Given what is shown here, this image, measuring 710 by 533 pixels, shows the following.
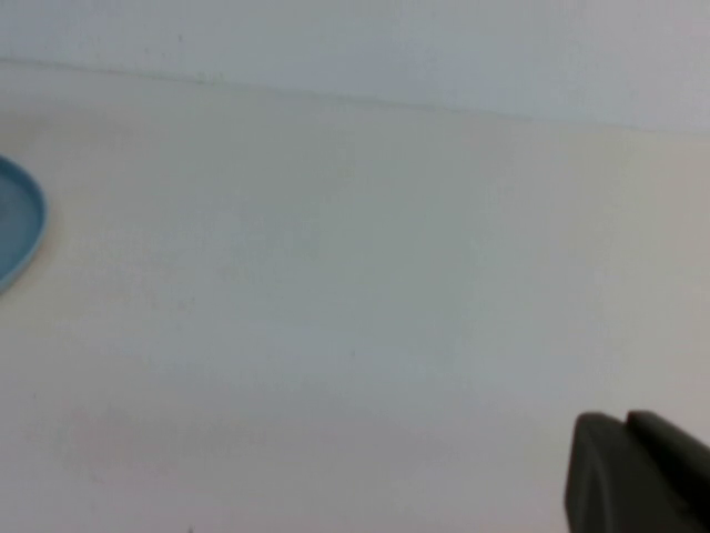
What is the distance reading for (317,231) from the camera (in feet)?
1.436

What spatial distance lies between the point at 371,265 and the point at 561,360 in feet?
0.409

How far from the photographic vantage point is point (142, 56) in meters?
0.560

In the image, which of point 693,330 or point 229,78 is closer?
point 693,330

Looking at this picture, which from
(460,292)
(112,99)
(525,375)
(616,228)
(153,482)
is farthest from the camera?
(112,99)

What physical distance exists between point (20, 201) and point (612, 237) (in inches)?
15.27

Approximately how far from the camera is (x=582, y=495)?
4.34 inches

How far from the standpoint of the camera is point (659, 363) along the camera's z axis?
375 mm

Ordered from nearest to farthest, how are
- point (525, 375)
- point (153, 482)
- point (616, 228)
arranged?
point (153, 482) → point (525, 375) → point (616, 228)

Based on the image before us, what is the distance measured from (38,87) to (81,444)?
1.213ft

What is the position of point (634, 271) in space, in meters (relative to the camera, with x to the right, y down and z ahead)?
(0.182, -0.006, 0.438)

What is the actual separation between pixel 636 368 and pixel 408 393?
0.430 ft

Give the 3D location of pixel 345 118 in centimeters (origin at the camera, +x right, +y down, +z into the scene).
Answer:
(-0.6, -13.7, 56.6)

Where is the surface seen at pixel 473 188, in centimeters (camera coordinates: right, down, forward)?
(8.9, -6.9, 50.0)

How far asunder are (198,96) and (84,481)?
374mm

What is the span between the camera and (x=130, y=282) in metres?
0.379

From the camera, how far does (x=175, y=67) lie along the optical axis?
0.565 metres

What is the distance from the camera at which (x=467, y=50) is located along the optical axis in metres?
0.545

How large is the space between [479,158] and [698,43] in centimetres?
19.4

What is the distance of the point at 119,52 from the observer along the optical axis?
55.9 cm

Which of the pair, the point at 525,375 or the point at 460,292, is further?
the point at 460,292

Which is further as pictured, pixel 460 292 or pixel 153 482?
pixel 460 292

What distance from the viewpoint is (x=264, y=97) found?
0.581 meters
